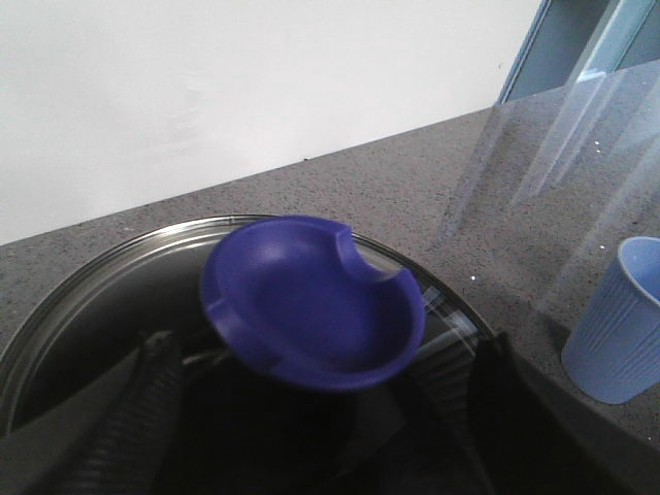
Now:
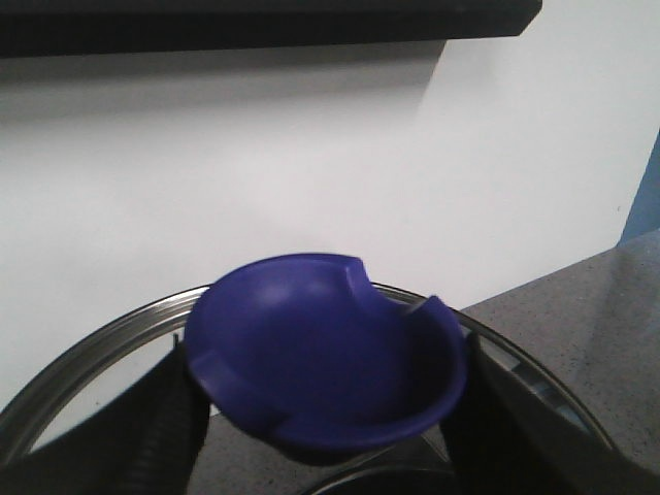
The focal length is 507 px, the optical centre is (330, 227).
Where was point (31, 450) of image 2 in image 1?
on the gripper
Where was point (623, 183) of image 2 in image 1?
[507, 39]
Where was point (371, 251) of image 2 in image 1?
[249, 63]
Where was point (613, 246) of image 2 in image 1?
[490, 105]
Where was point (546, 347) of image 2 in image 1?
[416, 184]
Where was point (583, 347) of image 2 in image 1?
[449, 186]
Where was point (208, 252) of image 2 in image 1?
[44, 21]
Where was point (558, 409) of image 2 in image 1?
on the gripper
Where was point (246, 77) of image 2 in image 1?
out of view
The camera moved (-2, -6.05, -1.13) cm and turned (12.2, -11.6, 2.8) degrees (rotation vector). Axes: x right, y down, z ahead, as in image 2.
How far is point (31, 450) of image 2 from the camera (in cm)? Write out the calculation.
Same point in image 1: it moves with the camera, so can't triangulate
Depth: about 6.8 cm
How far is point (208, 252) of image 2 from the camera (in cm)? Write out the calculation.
Same point in image 1: (44, 21)
Lens distortion: small
Corrected for the turn = (44, 21) rotated by (-12.2, 11.6, -2.8) degrees = (173, 160)
Parallax in y = 160 - 252 = -92 px
Pixels from centre = 160 - 227 = -67 px
Depth = (focal length * move down - pixels from centre * move ahead) / parallax = (507 * (-6.05) - (-67) * (-1.13)) / (-92) = (-3067.35 - 75.71) / (-92) = -3143.06 / (-92) = 34.2 cm
